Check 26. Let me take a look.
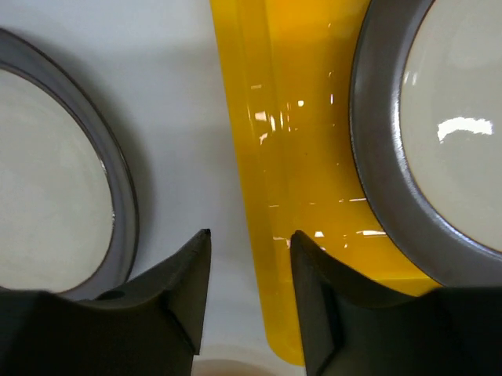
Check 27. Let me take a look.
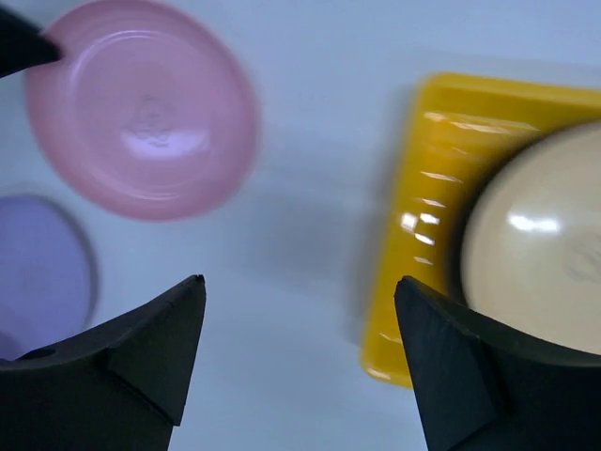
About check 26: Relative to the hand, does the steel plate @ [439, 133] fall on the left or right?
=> Right
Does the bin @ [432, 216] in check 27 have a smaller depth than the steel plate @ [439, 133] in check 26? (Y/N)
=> N
